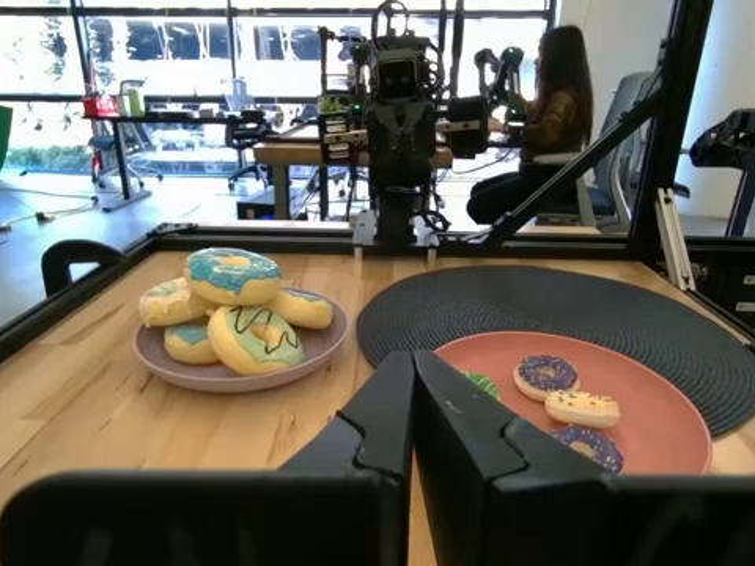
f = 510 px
**Question:** Is the pink plate @ [659, 434] found to the left or right of the purple plate @ [205, 378] in this wrist-cam image?
**Answer:** right

**Question:** I need the pink plate @ [659, 434] at the blue donut @ [233, 277]. Do I move it left or right in the picture?
**Answer:** left

**Question:** If the robot picked up the blue donut @ [233, 277] and carried it over to the purple plate @ [205, 378], would it move up or down in the image?
**Answer:** down

**Question:** quick one: in the image, would the pink plate @ [659, 434] go down or up to get to the blue donut @ [233, 277]?
**Answer:** up

